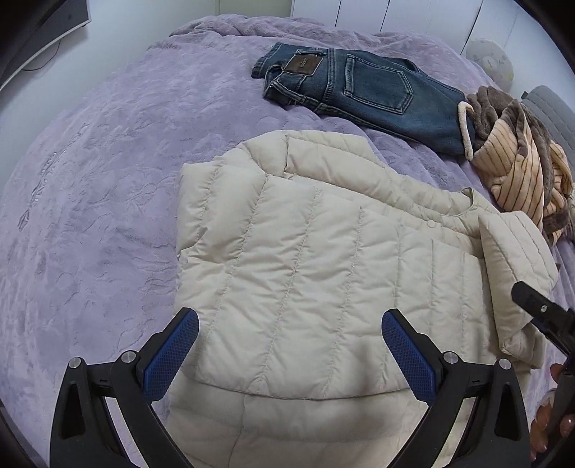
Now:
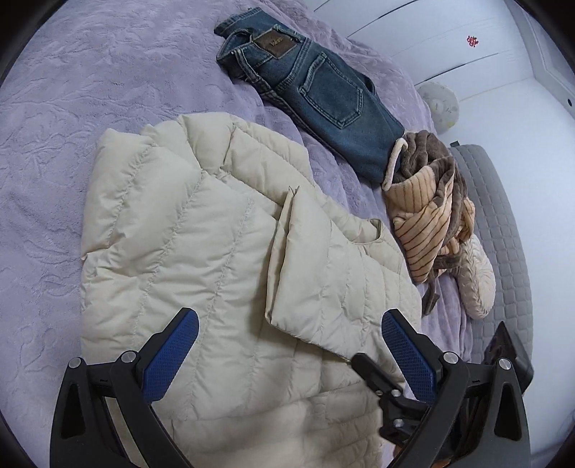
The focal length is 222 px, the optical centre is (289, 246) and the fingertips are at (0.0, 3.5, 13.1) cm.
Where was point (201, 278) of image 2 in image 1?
[277, 256]
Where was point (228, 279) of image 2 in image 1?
[305, 256]
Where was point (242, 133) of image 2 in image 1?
[296, 140]
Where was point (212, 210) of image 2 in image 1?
[280, 200]
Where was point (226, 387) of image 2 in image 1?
[303, 362]
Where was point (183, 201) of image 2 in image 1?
[254, 198]
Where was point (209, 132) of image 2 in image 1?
[266, 146]
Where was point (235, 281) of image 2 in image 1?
[312, 257]
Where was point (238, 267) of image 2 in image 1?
[313, 244]
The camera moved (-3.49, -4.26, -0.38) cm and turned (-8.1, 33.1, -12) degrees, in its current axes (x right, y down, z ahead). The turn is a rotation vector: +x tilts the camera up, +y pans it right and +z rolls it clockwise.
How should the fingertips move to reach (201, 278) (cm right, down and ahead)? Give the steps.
Same point in image 1: (277, 256)
Lens distortion: small
Corrected for the turn = (277, 256) rotated by (8.1, -33.1, 12) degrees = (128, 203)
Parallax in y = 203 - 278 = -75 px
Pixels from centre = 203 - 246 = -43 px
Depth = (focal length * move down - pixels from centre * move ahead) / parallax = (222 * (-4.26) - (-43) * (-0.38)) / (-75) = (-945.72 - 16.34) / (-75) = -962.06 / (-75) = 12.8 cm
Right of the camera ~ -5.4 cm
Down from the camera ~ 2.0 cm
From the fingertips = (right, down, depth) - fingertips = (-5.4, 2.0, 12.8) - (0.0, 3.5, 13.1) = (-5.4, -1.5, -0.3) cm
Between the fingers? no
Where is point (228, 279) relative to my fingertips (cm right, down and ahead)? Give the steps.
Same point in image 1: (305, 256)
Lens distortion: small
Corrected for the turn = (305, 256) rotated by (8.1, -33.1, 12) degrees = (167, 211)
Parallax in y = 211 - 279 = -68 px
Pixels from centre = 211 - 246 = -35 px
Depth = (focal length * move down - pixels from centre * move ahead) / parallax = (222 * (-4.26) - (-35) * (-0.38)) / (-68) = (-945.72 - 13.3) / (-68) = -959.02 / (-68) = 14.1 cm
Right of the camera ~ -4.0 cm
Down from the camera ~ 2.2 cm
From the fingertips = (right, down, depth) - fingertips = (-4.0, 2.2, 14.1) - (0.0, 3.5, 13.1) = (-4.0, -1.3, 1.0) cm
Between the fingers? maybe
